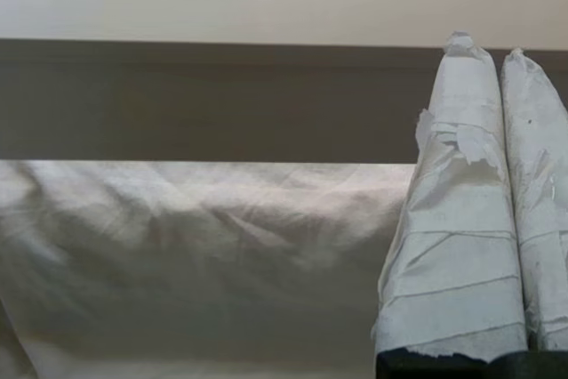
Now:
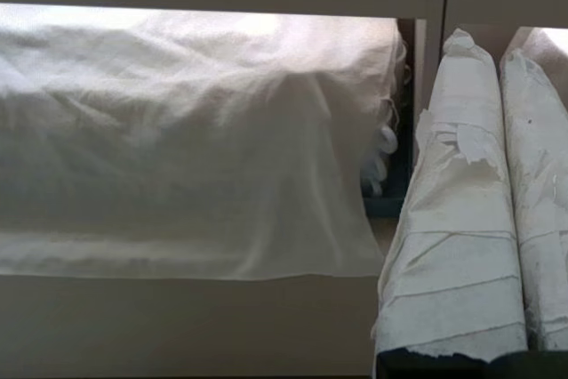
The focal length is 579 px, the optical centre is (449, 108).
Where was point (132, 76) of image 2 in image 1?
[298, 184]
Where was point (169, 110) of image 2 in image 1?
[348, 229]
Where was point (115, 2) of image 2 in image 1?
[372, 161]
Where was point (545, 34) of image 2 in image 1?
out of view
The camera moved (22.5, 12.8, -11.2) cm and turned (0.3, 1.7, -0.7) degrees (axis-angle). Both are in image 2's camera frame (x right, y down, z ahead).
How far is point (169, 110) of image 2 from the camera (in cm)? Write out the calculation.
Same point in image 1: (348, 229)
Lens distortion: small
Corrected for the turn = (348, 229) rotated by (-0.3, -1.7, 0.7) degrees = (329, 232)
Shift in x = 329 - 169 = 160 px
Pixels from centre = 329 - 449 = -120 px
Depth = (focal length * move right - pixels from centre * move ahead) / shift = (579 * 22.5 - (-120) * (-11.2)) / 160 = (13027.5 - 1344) / 160 = 11683.5 / 160 = 73.0 cm
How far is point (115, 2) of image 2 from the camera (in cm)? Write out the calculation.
Same point in image 1: (372, 161)
Lens distortion: small
Corrected for the turn = (372, 161) rotated by (-0.3, -1.7, 0.7) degrees = (354, 163)
Shift in x = 354 - 115 = 239 px
Pixels from centre = 354 - 449 = -95 px
Depth = (focal length * move right - pixels from centre * move ahead) / shift = (579 * 22.5 - (-95) * (-11.2)) / 239 = (13027.5 - 1064) / 239 = 11963.5 / 239 = 50.1 cm
